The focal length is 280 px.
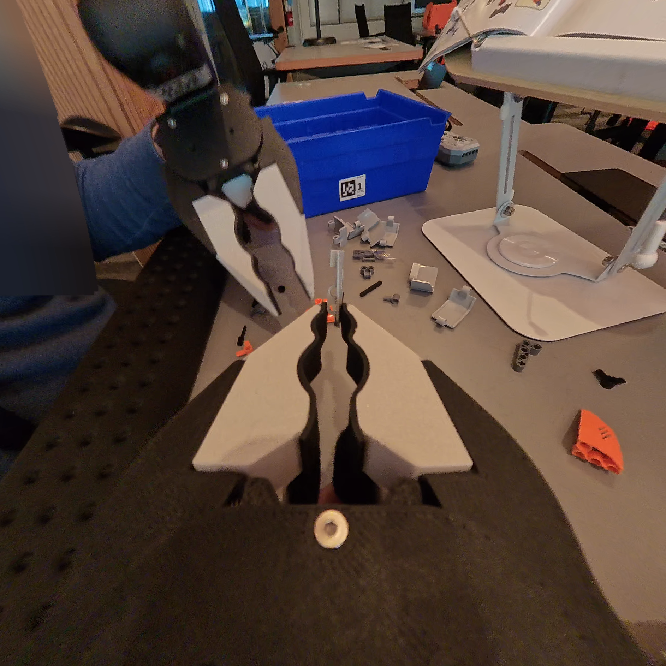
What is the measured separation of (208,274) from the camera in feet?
1.033

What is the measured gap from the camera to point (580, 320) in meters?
0.258

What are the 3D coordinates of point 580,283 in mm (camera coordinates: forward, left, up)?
(289, -254, 51)

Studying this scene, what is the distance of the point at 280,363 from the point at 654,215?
0.309 m

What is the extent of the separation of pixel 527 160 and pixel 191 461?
2.244 ft

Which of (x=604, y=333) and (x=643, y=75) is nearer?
(x=643, y=75)

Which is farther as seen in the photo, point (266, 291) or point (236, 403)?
point (266, 291)

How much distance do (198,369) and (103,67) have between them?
585mm

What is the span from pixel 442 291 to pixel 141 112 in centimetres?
65.0

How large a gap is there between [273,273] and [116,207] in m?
0.182

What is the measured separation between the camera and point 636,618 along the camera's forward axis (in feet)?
0.450

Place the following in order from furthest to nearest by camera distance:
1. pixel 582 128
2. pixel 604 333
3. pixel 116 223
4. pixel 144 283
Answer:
pixel 582 128 → pixel 116 223 → pixel 144 283 → pixel 604 333

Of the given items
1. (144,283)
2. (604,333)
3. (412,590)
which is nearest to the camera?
(412,590)

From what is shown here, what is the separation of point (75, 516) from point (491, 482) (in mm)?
220

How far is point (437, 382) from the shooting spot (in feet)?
0.282

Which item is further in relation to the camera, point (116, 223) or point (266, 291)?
point (116, 223)

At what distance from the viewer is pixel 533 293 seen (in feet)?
0.932

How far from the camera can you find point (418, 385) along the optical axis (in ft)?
0.277

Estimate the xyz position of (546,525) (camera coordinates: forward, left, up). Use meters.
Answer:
(0.053, -0.040, -0.036)

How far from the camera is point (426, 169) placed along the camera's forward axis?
42.5 cm

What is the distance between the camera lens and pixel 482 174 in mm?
488

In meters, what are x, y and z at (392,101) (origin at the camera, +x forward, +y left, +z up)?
(0.479, -0.101, 0.391)

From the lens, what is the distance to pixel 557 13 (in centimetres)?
20.4
